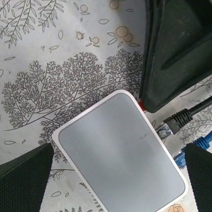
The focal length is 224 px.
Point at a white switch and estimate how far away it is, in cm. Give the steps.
Pixel: (122, 158)
Edge pixels: (86, 185), (158, 137)
Span in pixels = sqrt((158 - 86)**2 + (185 - 137)**2) = 87 px
Physical span ~ 6.9 cm
Distance = focal length * physical span / span in pixels = 224 * 6.9 / 87 = 17.8 cm
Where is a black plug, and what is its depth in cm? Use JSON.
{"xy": [177, 118], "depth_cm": 18.8}
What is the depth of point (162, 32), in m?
0.151
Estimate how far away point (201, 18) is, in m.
0.150
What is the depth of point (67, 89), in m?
0.191
